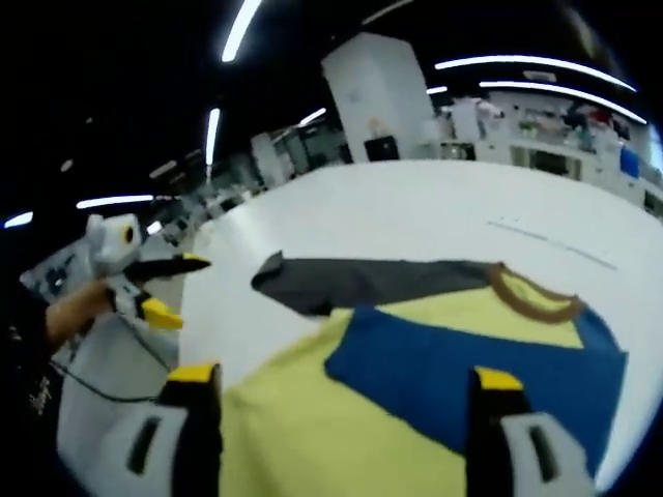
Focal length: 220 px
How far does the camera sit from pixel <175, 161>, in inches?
137.1 in

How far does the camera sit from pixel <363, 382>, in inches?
7.0 in

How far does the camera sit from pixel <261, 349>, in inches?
9.8 in

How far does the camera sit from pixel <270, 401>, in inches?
7.1 in

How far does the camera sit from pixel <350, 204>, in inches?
24.9 in

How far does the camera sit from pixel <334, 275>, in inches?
13.3 in

